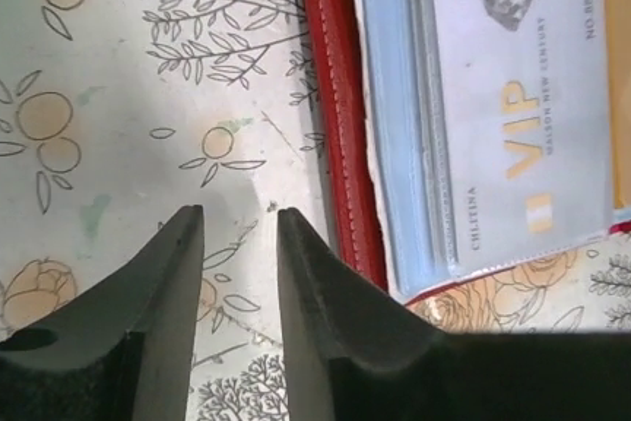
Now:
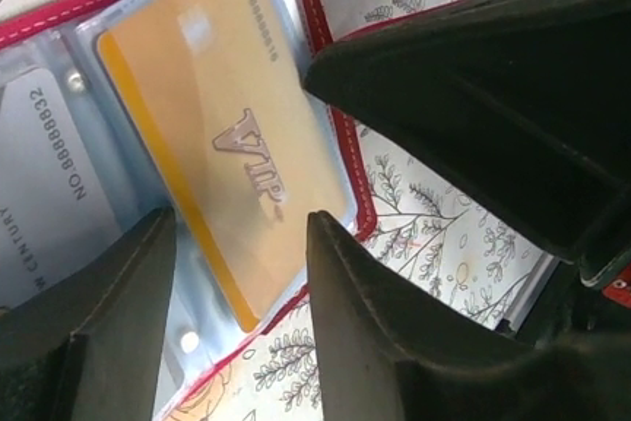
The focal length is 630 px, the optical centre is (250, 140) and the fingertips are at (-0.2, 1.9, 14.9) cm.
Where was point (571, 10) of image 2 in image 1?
out of view
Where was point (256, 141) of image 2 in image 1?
out of view
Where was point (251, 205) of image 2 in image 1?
out of view
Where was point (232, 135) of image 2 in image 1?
out of view
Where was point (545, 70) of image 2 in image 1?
out of view
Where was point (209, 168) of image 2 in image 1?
out of view
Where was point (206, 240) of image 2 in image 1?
[613, 116]
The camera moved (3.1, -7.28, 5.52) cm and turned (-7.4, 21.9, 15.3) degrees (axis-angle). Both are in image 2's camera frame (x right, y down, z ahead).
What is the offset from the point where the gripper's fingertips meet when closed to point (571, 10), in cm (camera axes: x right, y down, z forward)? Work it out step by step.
In image 1: out of view, so can't triangulate
Estimated depth ≈ 13.0 cm
Right of the camera = (x - centre x) * depth / focal length = (571 - 250) * 13.0 / 630 = 6.6 cm
Down from the camera = (y - centre y) * depth / focal length = (10 - 140) * 13.0 / 630 = -2.7 cm
From the fingertips = (right, down, depth) - fingertips = (6.6, -2.7, 13.0) - (-0.2, 1.9, 14.9) = (6.8, -4.6, -1.9) cm
Is that point where the fingertips would close? no
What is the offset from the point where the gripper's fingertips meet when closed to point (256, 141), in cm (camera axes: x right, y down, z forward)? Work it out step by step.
In image 1: out of view, so can't triangulate
Estimated depth ≈ 16.2 cm
Right of the camera = (x - centre x) * depth / focal length = (256 - 250) * 16.2 / 630 = 0.2 cm
Down from the camera = (y - centre y) * depth / focal length = (141 - 140) * 16.2 / 630 = 0.0 cm
From the fingertips = (right, down, depth) - fingertips = (0.2, 0.0, 16.2) - (-0.2, 1.9, 14.9) = (0.4, -1.9, 1.3) cm
Is that point where the fingertips would close? no
